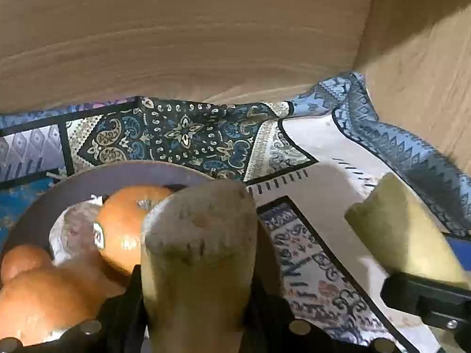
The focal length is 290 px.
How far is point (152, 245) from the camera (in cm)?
7.7
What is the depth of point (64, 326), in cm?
10.1
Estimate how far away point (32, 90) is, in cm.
20.6
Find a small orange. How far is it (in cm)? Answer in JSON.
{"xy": [121, 215], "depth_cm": 15.7}
